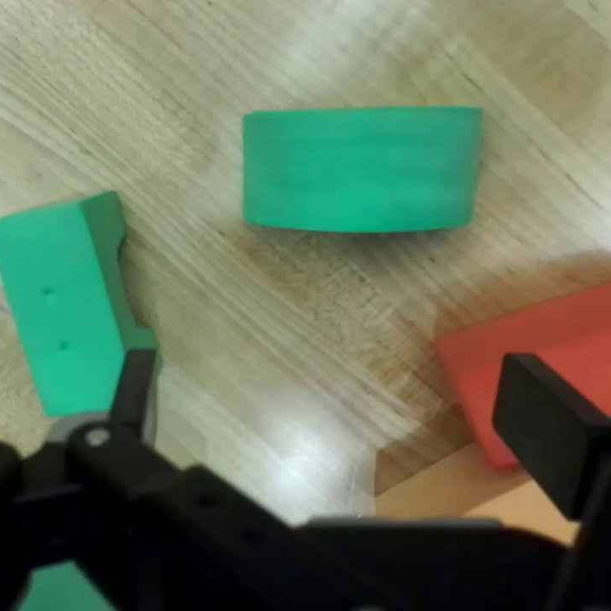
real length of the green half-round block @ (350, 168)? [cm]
It comes to about 7.5cm.
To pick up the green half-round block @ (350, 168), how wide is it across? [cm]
That'd be about 3.6cm.
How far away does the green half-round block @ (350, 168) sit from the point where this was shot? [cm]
18.6cm from the camera.
